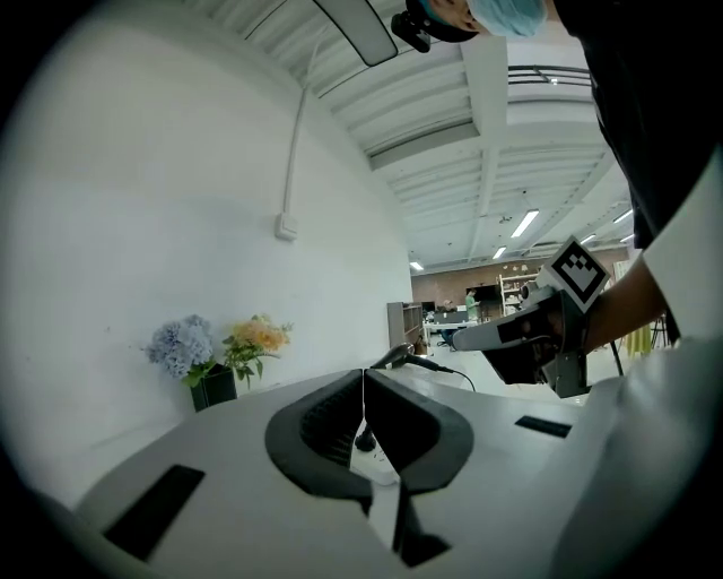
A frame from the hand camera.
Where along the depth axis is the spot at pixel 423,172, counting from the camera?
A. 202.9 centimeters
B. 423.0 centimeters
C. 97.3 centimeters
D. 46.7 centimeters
A
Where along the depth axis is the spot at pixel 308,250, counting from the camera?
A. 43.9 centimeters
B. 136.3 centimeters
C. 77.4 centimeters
C
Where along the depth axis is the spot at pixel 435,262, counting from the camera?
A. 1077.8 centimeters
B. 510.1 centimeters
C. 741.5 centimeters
B
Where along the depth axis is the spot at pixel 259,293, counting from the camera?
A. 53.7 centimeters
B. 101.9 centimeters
A
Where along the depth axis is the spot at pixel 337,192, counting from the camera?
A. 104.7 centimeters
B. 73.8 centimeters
A
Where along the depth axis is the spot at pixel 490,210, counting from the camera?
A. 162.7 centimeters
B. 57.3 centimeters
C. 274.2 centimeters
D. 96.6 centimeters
C
